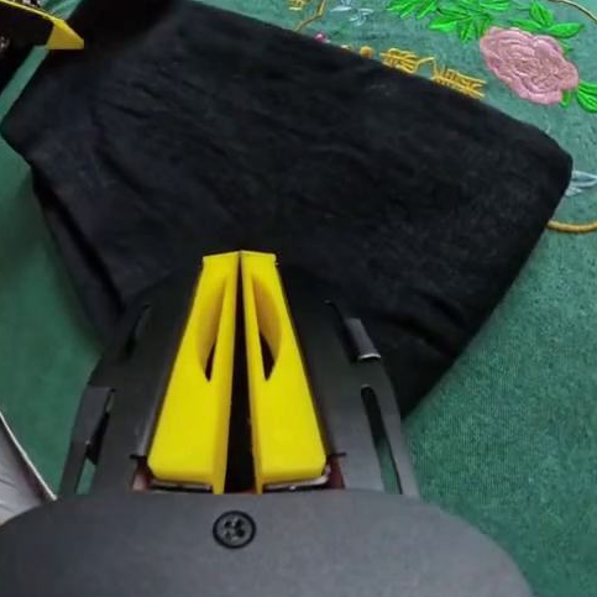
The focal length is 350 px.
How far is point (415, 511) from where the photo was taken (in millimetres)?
52

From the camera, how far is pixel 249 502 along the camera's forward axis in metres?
0.051

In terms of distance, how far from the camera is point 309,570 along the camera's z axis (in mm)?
44

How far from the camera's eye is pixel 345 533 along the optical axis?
4.9 centimetres

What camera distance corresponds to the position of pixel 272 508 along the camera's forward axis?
0.167 ft

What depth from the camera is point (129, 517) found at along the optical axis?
46 mm

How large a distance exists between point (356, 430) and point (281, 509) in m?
0.026

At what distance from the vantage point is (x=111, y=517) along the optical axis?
0.045 metres

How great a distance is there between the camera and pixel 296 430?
0.232 ft

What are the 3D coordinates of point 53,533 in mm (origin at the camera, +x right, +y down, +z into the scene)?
(-37, 39, 40)

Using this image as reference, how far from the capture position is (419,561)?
0.150ft

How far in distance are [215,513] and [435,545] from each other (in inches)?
1.41

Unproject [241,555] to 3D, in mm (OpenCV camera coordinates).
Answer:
(-7, 39, 45)

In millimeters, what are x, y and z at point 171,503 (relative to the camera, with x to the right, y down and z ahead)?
(-19, 33, 49)
